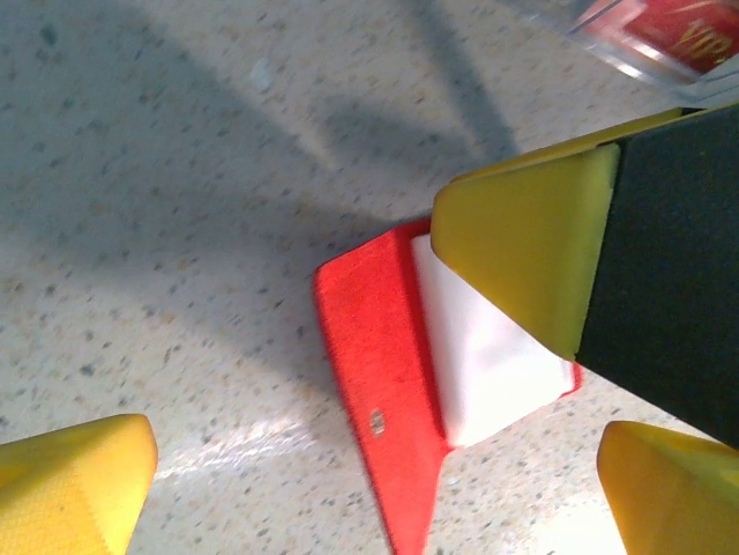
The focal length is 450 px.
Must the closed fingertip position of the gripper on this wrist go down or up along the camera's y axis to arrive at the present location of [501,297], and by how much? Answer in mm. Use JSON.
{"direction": "up", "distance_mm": 30}

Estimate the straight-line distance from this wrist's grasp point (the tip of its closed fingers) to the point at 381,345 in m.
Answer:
0.086

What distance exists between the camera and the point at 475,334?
0.193 m

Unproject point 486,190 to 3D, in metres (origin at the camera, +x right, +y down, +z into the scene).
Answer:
(0.022, -0.016, 0.084)

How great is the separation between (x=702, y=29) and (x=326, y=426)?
0.250 m

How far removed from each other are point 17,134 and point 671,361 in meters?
0.177

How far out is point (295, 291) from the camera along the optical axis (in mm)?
173

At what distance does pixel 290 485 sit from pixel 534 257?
0.149 metres

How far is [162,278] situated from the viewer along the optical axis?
155 mm

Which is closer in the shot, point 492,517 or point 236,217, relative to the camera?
point 236,217

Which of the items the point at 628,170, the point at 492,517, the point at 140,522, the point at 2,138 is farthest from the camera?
the point at 492,517

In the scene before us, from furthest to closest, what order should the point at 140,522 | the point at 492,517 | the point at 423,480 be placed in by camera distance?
the point at 492,517
the point at 423,480
the point at 140,522

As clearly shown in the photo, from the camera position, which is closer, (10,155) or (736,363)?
(736,363)

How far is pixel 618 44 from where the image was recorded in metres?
0.219

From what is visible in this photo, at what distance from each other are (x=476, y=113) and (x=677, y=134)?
0.143 meters

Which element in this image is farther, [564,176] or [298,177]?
[298,177]

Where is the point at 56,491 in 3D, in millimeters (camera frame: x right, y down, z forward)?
(-47, 32, 66)

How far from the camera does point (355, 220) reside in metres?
0.180

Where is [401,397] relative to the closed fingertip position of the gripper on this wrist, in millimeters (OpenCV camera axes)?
(12, 15, 92)

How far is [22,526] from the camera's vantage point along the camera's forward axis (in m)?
0.061

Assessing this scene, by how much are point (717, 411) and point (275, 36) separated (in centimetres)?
16.6

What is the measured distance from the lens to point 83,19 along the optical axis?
138 mm

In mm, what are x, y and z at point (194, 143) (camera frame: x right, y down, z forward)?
(-60, -46, 154)

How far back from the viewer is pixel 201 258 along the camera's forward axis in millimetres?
159

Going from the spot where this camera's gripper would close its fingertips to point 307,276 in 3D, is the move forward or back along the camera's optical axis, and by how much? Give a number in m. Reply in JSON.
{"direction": "forward", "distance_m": 0.082}

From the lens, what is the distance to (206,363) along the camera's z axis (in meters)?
0.164

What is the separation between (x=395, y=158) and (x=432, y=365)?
8.9cm
